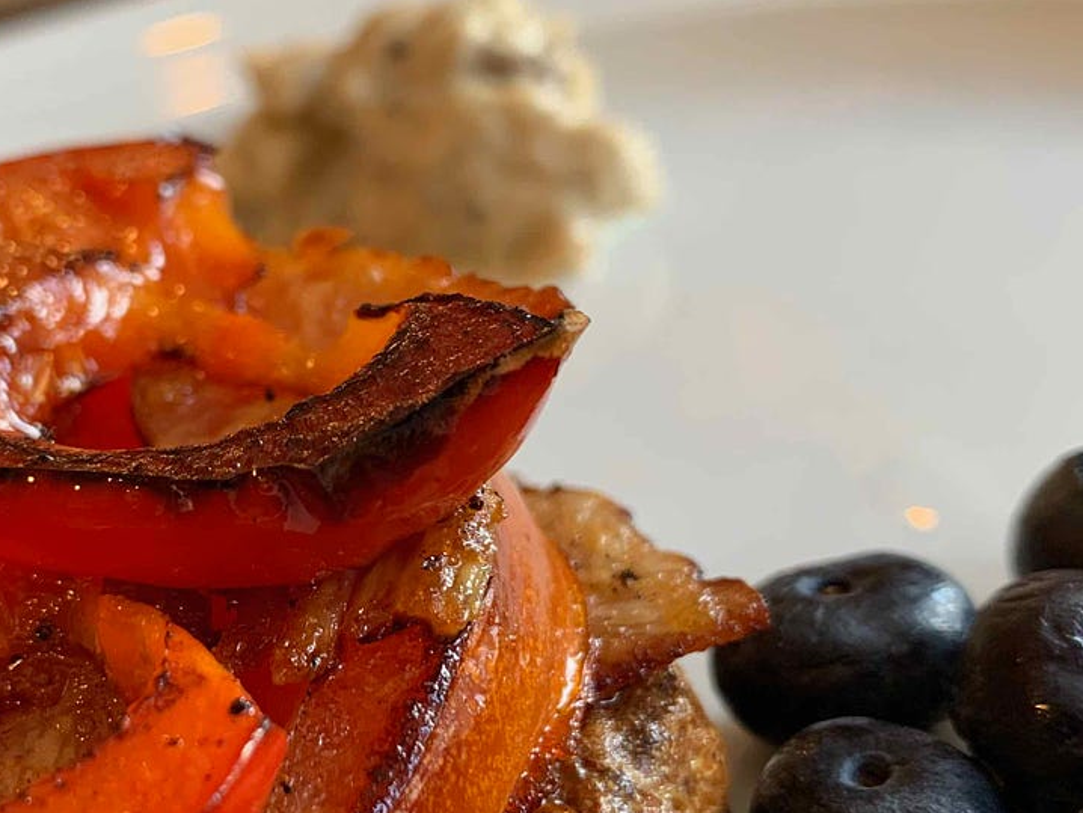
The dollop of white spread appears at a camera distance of 24.9 cm.
